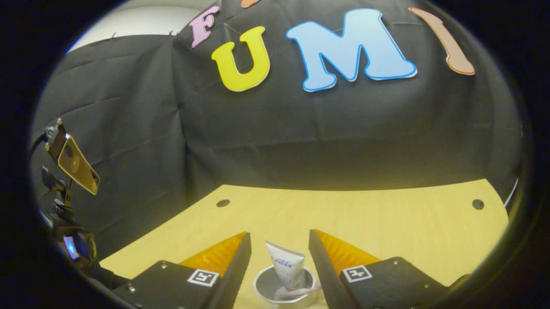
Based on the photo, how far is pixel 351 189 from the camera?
521mm

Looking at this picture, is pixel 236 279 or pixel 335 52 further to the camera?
pixel 335 52

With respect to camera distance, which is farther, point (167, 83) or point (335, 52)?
point (167, 83)

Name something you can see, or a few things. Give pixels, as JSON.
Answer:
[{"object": "desktop", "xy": [412, 229]}, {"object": "toothpaste tube", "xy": [287, 265]}]

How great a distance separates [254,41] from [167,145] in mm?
774

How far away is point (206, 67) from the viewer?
0.742m

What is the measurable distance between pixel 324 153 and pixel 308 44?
44.6 cm

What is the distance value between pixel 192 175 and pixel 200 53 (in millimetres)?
836

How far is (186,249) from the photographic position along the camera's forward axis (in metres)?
0.332

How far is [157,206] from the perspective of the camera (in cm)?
71.9

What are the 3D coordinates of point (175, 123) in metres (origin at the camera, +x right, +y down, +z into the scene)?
(-0.611, -0.220, 0.883)

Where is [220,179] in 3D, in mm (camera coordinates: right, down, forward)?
(-299, 157, 877)

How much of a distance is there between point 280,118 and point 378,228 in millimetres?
515

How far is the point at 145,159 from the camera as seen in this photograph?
0.706 meters

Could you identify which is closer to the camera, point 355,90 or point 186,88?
point 355,90

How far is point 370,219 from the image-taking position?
33.6 centimetres

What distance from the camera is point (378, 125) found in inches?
16.12

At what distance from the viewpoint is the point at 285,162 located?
0.656 metres
